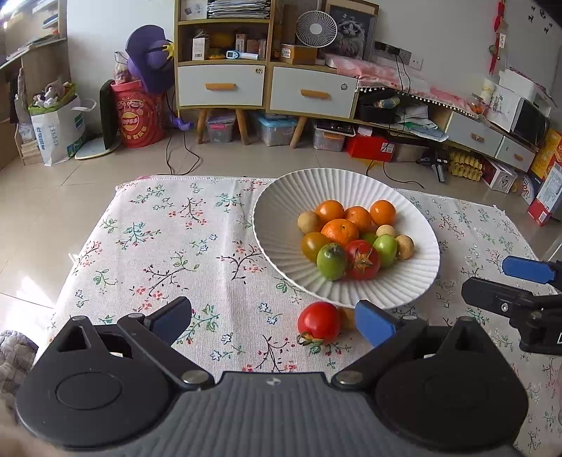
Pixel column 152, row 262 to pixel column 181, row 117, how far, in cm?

~105.2 cm

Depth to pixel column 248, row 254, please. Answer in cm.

~27.6 cm

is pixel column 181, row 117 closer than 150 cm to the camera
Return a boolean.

true

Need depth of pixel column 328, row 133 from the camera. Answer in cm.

~112.8 cm

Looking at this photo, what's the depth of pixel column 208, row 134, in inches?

~45.2 in

